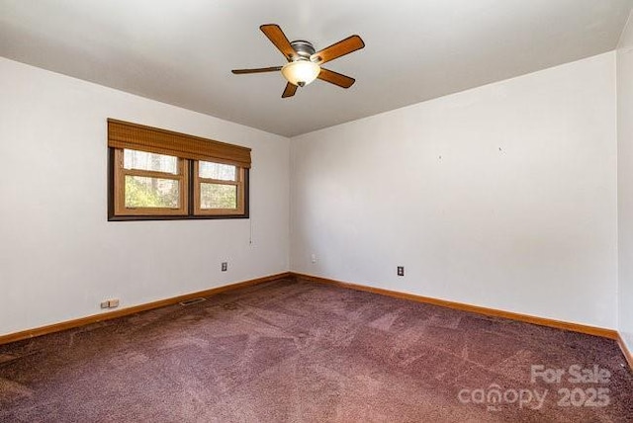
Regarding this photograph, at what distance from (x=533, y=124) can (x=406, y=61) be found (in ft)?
4.73

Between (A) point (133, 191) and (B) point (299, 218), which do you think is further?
(B) point (299, 218)

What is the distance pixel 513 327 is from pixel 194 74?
391 centimetres

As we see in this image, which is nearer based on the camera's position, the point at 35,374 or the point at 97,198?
the point at 35,374

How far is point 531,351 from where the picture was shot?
2.33 meters

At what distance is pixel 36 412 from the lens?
1656 millimetres

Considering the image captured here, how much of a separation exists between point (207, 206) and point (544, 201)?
3.95 meters

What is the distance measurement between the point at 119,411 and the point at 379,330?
2.05 meters

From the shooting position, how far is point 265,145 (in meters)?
4.84

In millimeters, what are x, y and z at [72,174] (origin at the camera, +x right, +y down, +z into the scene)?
(-2421, -368, 2912)

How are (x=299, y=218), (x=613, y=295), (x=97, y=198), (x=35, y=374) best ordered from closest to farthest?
1. (x=35, y=374)
2. (x=613, y=295)
3. (x=97, y=198)
4. (x=299, y=218)

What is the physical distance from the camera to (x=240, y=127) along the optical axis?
14.7 ft

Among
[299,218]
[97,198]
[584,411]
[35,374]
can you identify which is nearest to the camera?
[584,411]

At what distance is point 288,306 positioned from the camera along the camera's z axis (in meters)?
3.49

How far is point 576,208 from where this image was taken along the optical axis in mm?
2693

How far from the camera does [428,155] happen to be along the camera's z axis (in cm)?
360

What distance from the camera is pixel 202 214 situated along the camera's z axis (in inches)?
157

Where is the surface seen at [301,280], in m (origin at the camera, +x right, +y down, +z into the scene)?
(-0.25, 1.14, 4.85)

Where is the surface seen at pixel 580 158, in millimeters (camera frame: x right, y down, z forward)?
(2405, -483, 2676)

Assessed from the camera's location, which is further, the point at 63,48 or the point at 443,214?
the point at 443,214

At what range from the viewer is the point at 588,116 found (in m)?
2.63

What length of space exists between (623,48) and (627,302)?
77.6 inches

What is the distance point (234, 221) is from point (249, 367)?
254 cm
